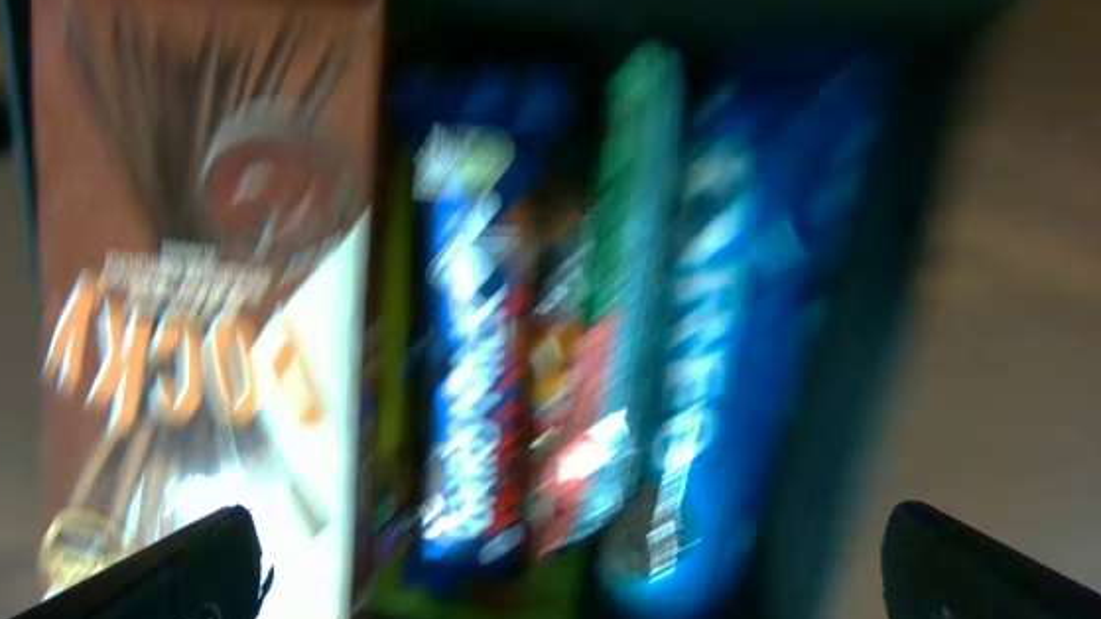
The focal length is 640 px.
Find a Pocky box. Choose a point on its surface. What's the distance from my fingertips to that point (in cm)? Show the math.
Where the fingertips would meet: pixel (560, 555), depth ≈ 9.5 cm
Pocky box: pixel (205, 77), depth ≈ 12.9 cm
Ahead = object depth - fingertip depth = 12.9 - 9.5 = 3.4 cm
Right of the fingertips ≈ -7.2 cm
Down from the fingertips ≈ -8.4 cm
Distance = √(ahead² + right² + down²) = √(3.4² + (-7.2)² + (-8.4)²) = 11.6 cm
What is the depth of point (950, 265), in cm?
19.6
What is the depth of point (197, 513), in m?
0.14
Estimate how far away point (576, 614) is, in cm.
19.9
